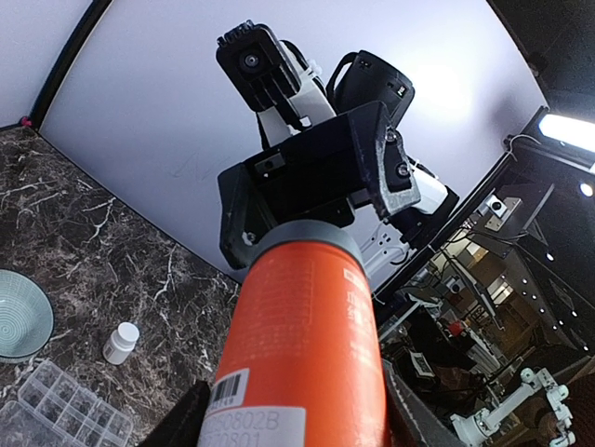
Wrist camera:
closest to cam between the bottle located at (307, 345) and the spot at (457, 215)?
bottle located at (307, 345)

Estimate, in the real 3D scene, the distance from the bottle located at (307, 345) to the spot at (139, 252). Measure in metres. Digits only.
0.56

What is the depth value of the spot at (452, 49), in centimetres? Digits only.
61

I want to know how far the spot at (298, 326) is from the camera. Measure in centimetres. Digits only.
8

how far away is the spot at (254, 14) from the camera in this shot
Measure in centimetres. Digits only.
57

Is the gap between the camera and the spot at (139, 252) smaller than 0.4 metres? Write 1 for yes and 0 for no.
0

